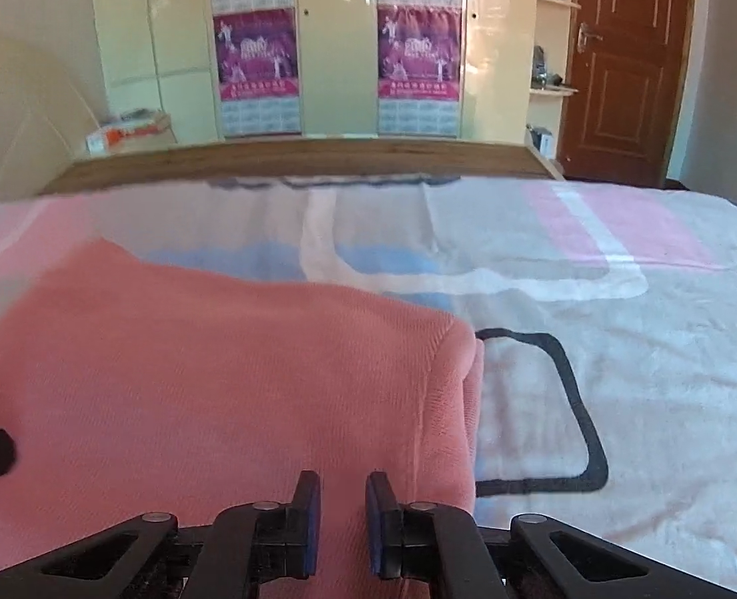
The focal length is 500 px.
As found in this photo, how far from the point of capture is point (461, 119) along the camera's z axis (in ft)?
7.633

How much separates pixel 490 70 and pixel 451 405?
238.6 cm

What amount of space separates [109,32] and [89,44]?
131 mm

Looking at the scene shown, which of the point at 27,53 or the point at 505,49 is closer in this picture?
the point at 27,53

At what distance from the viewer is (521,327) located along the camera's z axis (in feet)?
0.905

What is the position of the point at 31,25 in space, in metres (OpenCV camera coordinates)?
(-1.326, -1.176, 1.444)

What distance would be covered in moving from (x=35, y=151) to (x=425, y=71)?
175.2 cm

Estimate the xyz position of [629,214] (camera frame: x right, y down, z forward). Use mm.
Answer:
(241, -85, 412)

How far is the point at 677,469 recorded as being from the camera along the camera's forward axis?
19.0cm

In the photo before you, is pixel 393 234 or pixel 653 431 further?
pixel 393 234

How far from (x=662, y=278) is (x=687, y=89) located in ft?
10.523

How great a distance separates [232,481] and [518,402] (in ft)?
0.469

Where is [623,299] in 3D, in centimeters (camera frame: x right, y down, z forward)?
(16.9, -0.5, 30.0)

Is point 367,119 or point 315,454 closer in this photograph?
point 315,454

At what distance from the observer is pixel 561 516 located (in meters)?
0.177

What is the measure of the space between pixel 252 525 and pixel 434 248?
0.288m

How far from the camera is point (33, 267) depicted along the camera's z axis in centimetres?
35.9

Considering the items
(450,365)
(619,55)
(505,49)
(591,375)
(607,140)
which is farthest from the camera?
(607,140)

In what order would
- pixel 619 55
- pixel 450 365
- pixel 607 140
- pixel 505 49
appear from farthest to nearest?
pixel 607 140 → pixel 619 55 → pixel 505 49 → pixel 450 365

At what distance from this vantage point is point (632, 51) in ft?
8.106

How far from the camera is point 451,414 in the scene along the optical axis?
180 millimetres

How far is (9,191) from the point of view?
145.6cm

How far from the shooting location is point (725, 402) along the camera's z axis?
221 millimetres
